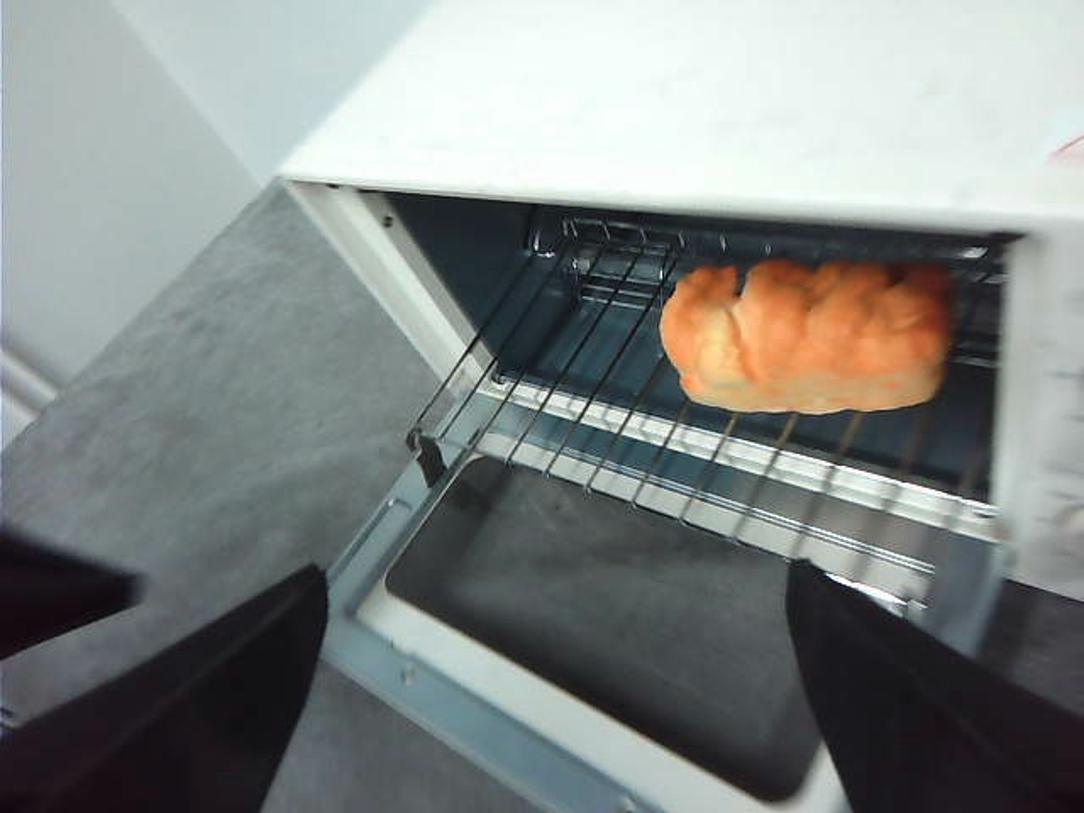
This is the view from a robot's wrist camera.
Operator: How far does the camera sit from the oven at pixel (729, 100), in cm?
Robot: 22.6 cm, roughly.
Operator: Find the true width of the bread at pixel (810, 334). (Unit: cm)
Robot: Somewhere near 5.7 cm.
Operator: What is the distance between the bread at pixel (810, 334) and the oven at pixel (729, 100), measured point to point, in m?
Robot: Roughly 0.089 m.
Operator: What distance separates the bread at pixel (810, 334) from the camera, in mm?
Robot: About 272 mm from the camera.
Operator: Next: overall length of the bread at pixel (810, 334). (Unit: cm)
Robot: I make the bread at pixel (810, 334) about 10.7 cm.
